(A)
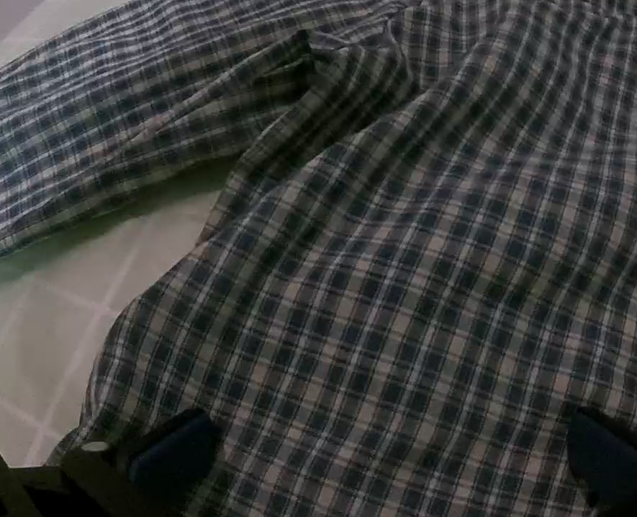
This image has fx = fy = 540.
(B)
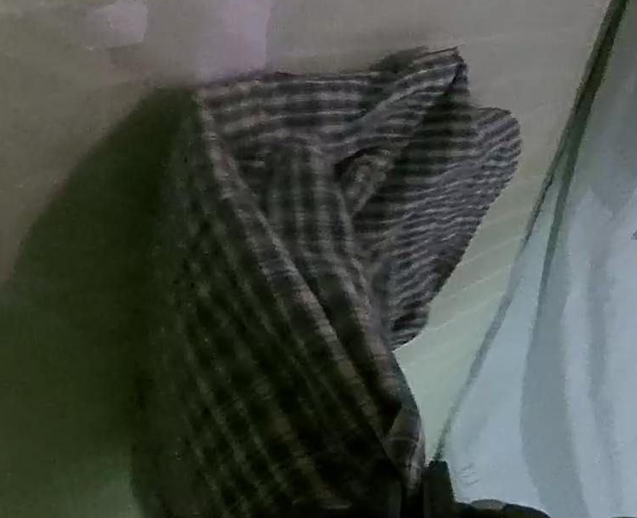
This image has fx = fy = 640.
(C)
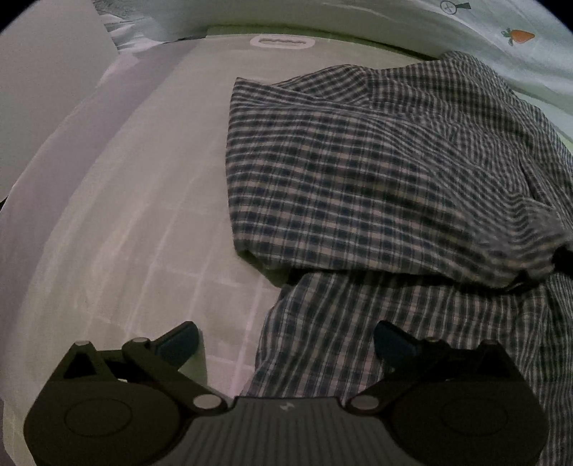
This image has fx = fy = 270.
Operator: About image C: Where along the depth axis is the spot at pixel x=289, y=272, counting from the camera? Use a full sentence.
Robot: The distance from the camera to the spot at pixel x=289, y=272 is 0.164 m.
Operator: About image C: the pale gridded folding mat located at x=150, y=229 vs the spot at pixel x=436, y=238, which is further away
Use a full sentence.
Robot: Comparing the spot at pixel x=436, y=238 and the pale gridded folding mat located at x=150, y=229, the more distant object is the pale gridded folding mat located at x=150, y=229.
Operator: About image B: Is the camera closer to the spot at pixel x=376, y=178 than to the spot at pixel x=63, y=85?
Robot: no
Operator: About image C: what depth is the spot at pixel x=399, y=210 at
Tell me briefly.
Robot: The spot at pixel x=399, y=210 sits 0.153 m from the camera.
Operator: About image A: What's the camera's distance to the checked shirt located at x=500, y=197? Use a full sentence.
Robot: From where the picture was taken, the checked shirt located at x=500, y=197 is about 0.162 m away.
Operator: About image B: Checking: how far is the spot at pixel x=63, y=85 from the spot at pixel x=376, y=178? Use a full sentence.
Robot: The estimated distance from the spot at pixel x=376, y=178 to the spot at pixel x=63, y=85 is 0.169 m.
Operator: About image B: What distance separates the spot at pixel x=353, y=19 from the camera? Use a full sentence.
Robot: Measured from the camera, the spot at pixel x=353, y=19 is 0.325 m away.
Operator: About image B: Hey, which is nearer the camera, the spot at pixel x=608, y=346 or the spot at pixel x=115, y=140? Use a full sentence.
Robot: In the comparison between the spot at pixel x=608, y=346 and the spot at pixel x=115, y=140, the closer to the camera is the spot at pixel x=115, y=140.
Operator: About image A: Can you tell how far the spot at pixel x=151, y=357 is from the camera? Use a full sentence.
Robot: In camera coordinates, the spot at pixel x=151, y=357 has a depth of 0.148 m.
